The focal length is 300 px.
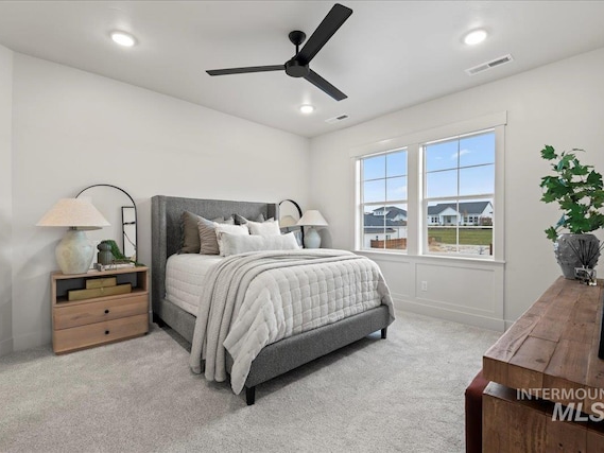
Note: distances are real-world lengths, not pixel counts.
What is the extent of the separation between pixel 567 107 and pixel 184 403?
398cm

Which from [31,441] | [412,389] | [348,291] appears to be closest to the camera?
[31,441]

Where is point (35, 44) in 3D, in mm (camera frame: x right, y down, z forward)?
(-2267, -1555, 2590)

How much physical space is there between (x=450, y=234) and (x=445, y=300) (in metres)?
0.79

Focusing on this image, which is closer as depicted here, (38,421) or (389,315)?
(38,421)

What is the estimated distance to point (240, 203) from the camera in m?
4.11

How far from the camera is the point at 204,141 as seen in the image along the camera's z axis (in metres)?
3.93

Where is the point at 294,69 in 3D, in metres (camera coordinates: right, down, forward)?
(-0.06, -1.23, 2.34)

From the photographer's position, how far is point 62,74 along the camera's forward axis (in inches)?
115

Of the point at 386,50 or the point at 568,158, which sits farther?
the point at 386,50

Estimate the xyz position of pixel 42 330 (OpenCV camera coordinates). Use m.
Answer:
(-2.41, 0.97, 2.83)

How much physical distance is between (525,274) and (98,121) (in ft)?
15.2

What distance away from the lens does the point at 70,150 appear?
2.98 m

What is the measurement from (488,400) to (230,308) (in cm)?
163

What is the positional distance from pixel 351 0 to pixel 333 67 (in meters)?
0.86

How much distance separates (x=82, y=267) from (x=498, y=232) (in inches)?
161

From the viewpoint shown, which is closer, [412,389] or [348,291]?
[412,389]

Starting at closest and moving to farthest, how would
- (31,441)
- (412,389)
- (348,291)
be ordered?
(31,441), (412,389), (348,291)

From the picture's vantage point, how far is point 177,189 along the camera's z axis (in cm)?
369

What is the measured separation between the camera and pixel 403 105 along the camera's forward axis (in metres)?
3.82

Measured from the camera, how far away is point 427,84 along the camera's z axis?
3237 mm

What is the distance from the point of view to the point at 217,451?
4.95 feet

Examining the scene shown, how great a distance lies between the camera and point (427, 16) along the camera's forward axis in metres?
2.19
